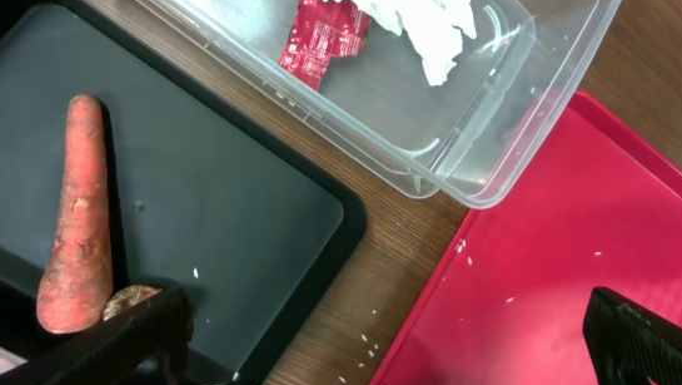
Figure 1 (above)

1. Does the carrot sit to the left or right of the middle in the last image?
left
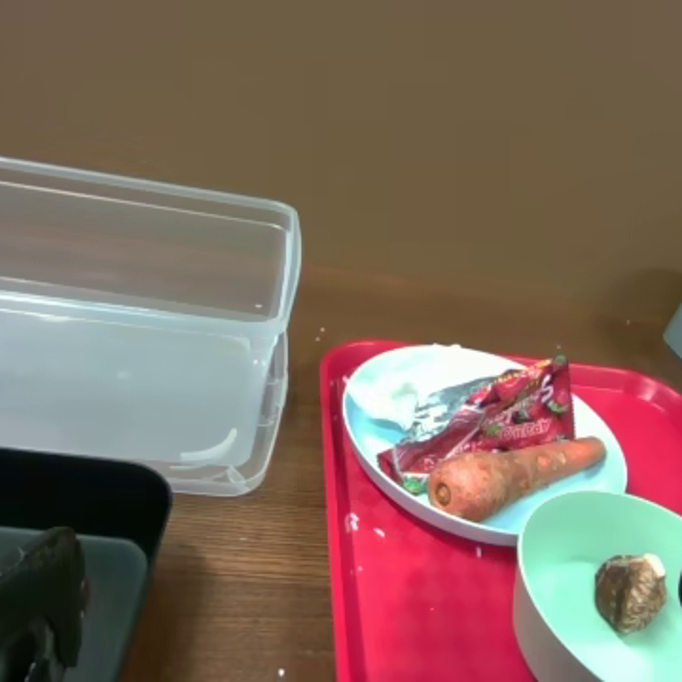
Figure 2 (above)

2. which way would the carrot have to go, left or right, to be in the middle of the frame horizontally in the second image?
left
